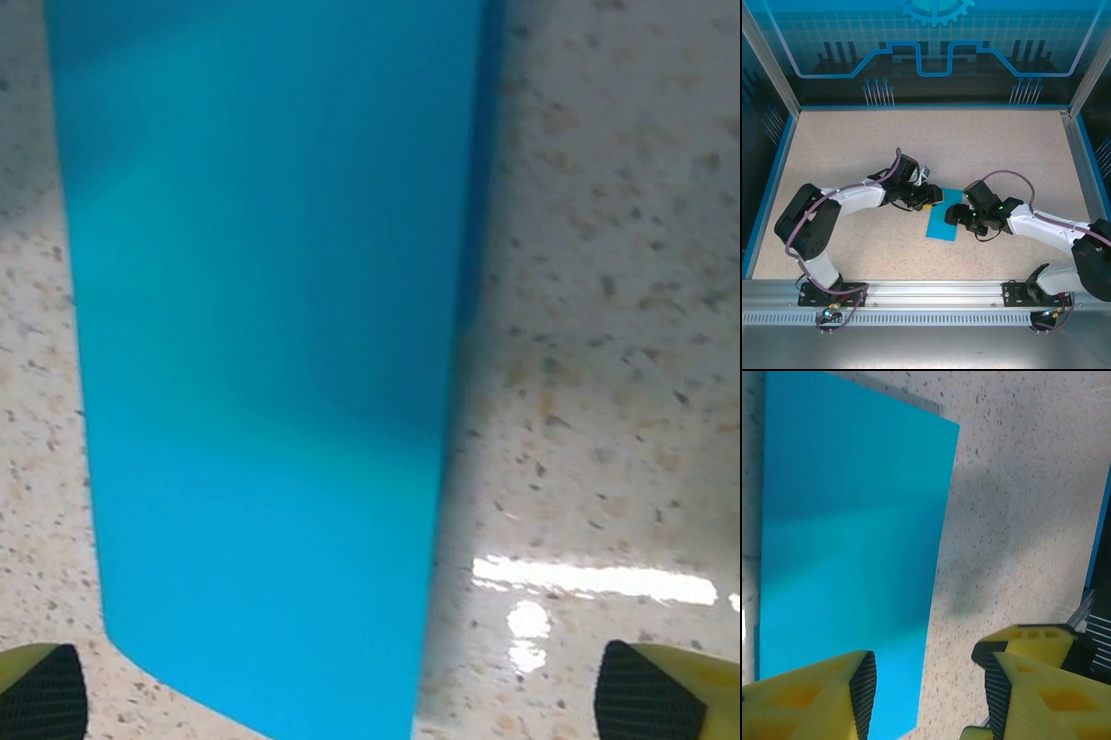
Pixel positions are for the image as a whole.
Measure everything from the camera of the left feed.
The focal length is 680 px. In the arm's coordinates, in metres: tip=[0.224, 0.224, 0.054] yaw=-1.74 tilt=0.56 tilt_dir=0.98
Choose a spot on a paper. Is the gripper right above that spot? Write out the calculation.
Paper: at (268, 386)
Where the gripper would land: (461, 551)
Error right in the image ≈ -0.042 m
Error up in the image ≈ 0.030 m
Image right, in the arm's axes = (cos(yaw), sin(yaw)) = (cos(-1.74), sin(-1.74)) = (-0.168, -0.986)
Image up, in the arm's axes = (-sin(yaw), cos(yaw)) = (0.986, -0.168)
Move = error right · image right + error up · image up = -0.042 · (-0.168, -0.986) + 0.030 · (0.986, -0.168) = (0.037, 0.036) m
New position = tip + move = (0.224, 0.224) + (0.037, 0.036) = (0.261, 0.260) m
Length of the move = √(0.037² + 0.036²) = 0.052 m
Lined up (within 0.02 m)? 0.052 ≥ 0.02, so no
